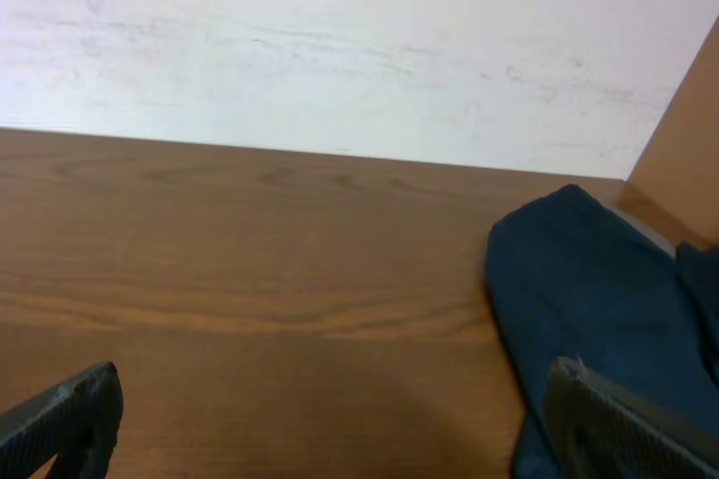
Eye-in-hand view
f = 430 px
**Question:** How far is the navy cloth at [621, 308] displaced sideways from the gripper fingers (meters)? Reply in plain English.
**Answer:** Roughly 0.215m to the right.

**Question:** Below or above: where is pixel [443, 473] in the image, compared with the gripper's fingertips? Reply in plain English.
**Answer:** In the image, pixel [443, 473] is below the gripper's fingertips.

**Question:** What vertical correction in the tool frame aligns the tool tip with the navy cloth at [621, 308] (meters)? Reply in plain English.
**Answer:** Move 0.108m down.

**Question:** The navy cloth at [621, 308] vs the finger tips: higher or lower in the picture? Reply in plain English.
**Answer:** The navy cloth at [621, 308] is higher in the picture.

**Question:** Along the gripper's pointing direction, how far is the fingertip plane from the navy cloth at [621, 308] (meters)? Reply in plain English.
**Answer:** Estimated 0.197m.

